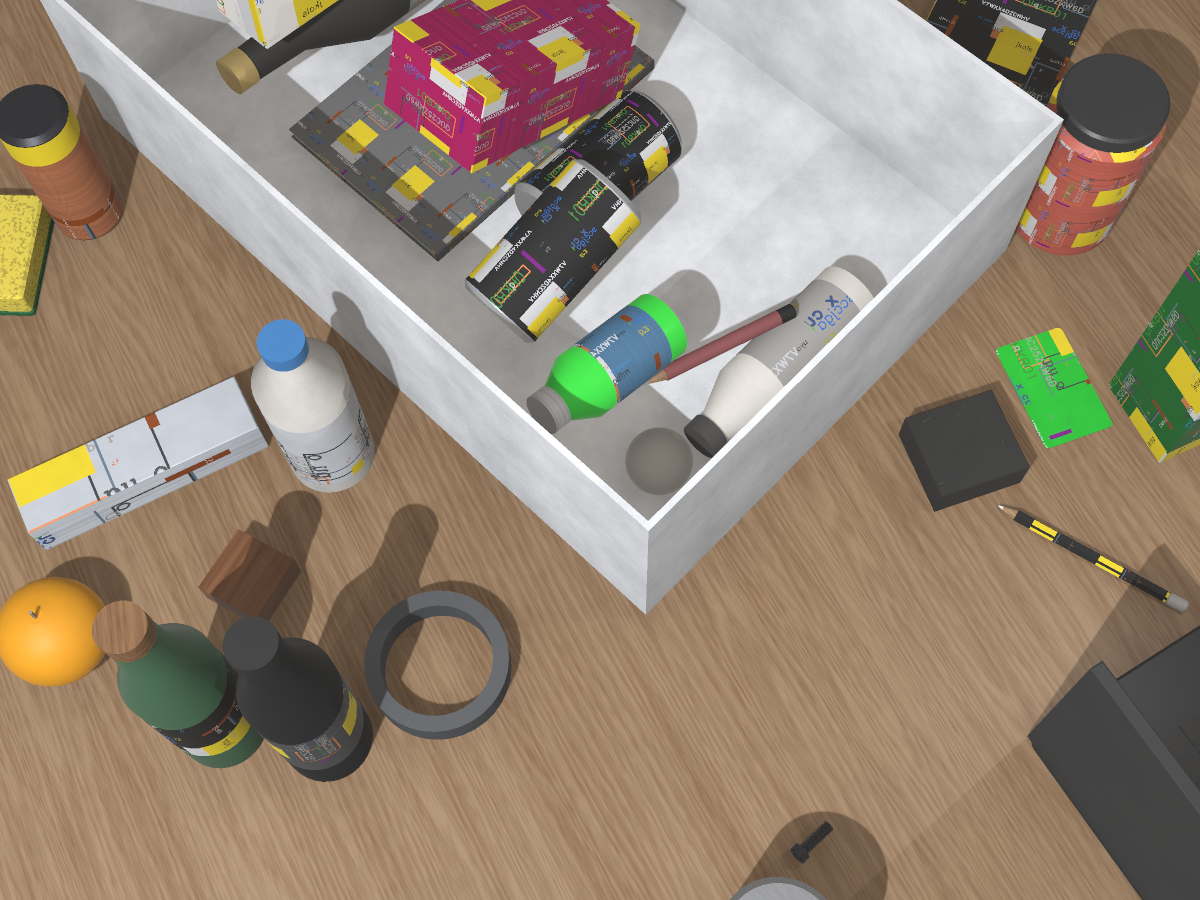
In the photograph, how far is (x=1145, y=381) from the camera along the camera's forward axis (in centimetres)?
107.2

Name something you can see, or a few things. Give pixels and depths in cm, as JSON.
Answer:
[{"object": "pencil", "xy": [1097, 559], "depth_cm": 106.5}, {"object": "bottle", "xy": [609, 364], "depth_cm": 102.0}]

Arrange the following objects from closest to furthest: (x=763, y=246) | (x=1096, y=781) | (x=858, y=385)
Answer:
(x=1096, y=781) < (x=858, y=385) < (x=763, y=246)

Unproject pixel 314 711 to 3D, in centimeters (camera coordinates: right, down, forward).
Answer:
(-16.6, 15.2, 89.1)

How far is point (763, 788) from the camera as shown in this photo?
1.016 m

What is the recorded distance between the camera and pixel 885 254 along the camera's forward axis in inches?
46.01

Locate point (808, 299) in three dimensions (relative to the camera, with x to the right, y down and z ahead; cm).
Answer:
(14.9, -10.8, 109.9)

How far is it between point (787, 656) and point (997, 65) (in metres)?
0.518

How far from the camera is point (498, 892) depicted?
3.258 ft

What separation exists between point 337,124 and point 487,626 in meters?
0.434

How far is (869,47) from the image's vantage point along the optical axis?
1.109 m

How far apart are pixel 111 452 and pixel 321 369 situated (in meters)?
0.201

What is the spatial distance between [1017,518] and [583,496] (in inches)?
12.85

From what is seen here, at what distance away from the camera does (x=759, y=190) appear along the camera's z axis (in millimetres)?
1193

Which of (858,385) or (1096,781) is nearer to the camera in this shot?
(1096,781)

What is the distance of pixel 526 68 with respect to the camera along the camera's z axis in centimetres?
104.7

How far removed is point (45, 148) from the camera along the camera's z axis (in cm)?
107.5

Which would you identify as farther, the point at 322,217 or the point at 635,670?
the point at 322,217
